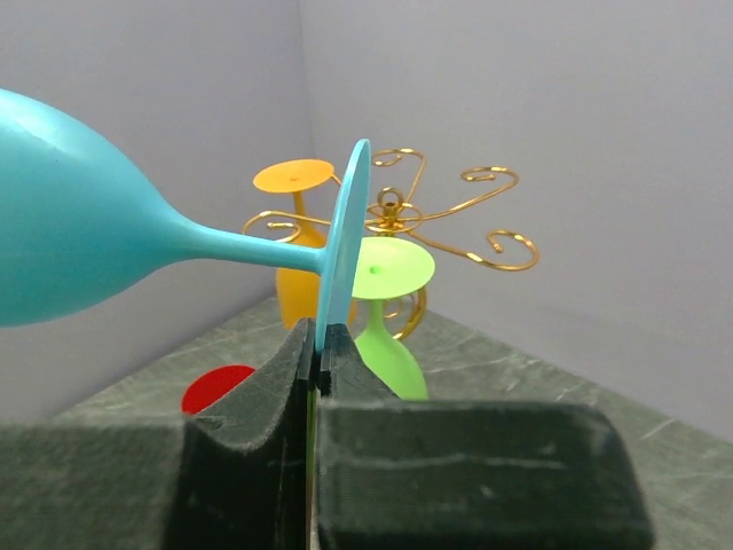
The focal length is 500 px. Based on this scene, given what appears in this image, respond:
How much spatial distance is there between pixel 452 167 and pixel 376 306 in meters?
0.45

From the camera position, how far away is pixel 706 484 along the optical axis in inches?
22.20

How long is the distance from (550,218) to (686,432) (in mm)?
310

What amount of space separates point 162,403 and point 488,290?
1.666 ft

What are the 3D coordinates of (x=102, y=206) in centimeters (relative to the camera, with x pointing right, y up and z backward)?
(-7.5, 1.9, -13.7)

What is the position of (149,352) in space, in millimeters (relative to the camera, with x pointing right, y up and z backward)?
(-348, -124, -779)

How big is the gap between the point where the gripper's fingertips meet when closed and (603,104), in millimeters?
538

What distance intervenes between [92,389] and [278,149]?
1.588 ft

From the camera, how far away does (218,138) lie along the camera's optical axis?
75.6 cm

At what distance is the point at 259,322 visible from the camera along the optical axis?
847 mm

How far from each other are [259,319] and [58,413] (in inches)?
12.96

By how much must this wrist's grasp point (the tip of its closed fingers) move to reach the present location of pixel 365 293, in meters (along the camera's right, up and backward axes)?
(0.012, 0.007, -0.147)

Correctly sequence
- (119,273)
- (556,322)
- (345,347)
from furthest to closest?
(556,322)
(119,273)
(345,347)

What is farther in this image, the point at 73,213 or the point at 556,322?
the point at 556,322

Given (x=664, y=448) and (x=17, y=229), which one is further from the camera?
(x=664, y=448)

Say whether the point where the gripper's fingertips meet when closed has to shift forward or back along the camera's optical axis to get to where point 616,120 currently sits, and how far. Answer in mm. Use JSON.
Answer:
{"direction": "forward", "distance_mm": 410}

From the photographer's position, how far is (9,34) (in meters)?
0.52

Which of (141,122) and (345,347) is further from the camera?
(141,122)

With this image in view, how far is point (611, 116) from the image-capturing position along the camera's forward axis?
56.0 cm

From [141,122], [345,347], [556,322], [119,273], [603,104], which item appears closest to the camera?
[345,347]

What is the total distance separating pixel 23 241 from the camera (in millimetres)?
127

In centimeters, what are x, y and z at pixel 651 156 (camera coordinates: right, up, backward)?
(30.8, 12.9, -55.0)

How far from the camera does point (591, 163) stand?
59.7 cm

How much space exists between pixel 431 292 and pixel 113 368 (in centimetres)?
52.1

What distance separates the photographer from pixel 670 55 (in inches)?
19.78

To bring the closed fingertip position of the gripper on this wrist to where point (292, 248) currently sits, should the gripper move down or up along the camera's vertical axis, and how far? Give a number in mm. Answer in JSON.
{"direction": "up", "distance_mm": 26}

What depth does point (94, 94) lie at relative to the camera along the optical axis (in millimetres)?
603
